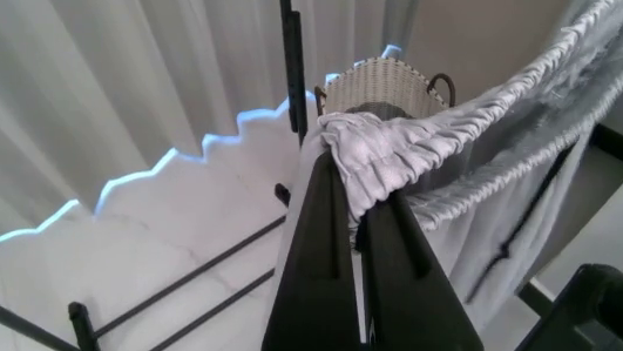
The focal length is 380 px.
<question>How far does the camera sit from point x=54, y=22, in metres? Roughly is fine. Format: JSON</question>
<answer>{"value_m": 1.0}</answer>
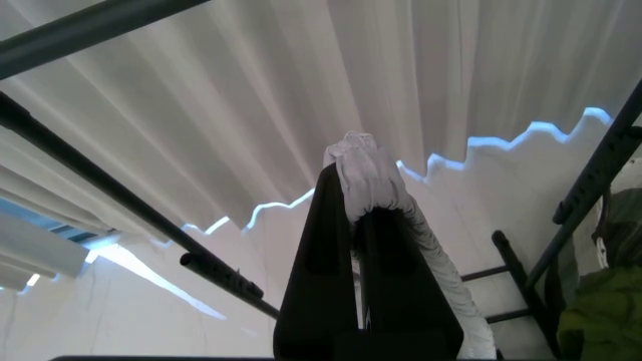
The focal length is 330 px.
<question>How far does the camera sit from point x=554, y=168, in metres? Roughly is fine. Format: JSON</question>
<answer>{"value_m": 1.2}</answer>
